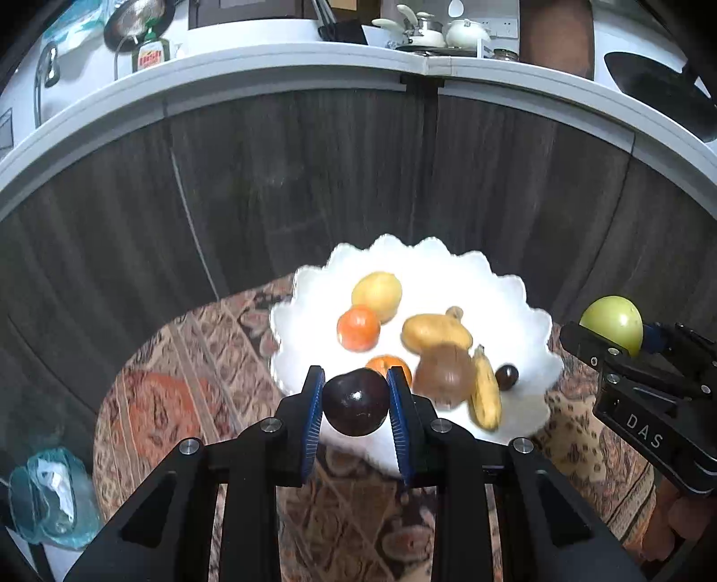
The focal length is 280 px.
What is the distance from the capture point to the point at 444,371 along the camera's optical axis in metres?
0.220

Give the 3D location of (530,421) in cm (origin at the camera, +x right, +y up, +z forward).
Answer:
(14.2, -9.5, 17.5)

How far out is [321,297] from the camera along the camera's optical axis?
303 millimetres

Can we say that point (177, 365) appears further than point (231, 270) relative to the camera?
No

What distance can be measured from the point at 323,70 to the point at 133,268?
40.6cm

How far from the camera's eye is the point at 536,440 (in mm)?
207

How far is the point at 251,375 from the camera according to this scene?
27.4cm

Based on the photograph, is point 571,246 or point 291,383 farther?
point 571,246

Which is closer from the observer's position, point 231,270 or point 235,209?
point 235,209

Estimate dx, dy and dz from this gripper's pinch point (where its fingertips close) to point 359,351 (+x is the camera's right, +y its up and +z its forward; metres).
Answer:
(0.004, -0.016, 0.157)

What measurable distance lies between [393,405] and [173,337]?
32.9 cm

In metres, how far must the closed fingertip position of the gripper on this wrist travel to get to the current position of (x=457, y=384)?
0.126

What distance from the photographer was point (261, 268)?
0.452 metres

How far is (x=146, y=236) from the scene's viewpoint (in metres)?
0.298

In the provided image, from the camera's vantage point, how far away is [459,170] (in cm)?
43.2

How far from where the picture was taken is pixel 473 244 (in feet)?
1.578

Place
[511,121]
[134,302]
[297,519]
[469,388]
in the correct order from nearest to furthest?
1. [297,519]
2. [469,388]
3. [511,121]
4. [134,302]

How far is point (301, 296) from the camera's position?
0.285m

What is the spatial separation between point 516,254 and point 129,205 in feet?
1.952

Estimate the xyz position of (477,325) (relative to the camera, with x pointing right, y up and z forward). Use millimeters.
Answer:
(146, -26, 307)

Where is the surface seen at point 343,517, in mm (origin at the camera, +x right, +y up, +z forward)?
(-10, -173, 173)

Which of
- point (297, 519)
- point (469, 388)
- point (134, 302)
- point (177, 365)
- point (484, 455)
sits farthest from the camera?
point (134, 302)

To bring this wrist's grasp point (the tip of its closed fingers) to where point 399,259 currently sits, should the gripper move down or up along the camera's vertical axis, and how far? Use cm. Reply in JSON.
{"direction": "up", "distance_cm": 9.0}

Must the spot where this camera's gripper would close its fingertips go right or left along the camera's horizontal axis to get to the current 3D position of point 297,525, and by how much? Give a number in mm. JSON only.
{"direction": "left", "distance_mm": 46}

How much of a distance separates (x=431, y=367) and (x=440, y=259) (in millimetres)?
166

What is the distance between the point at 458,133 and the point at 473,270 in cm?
26.9

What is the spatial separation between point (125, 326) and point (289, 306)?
0.327 metres
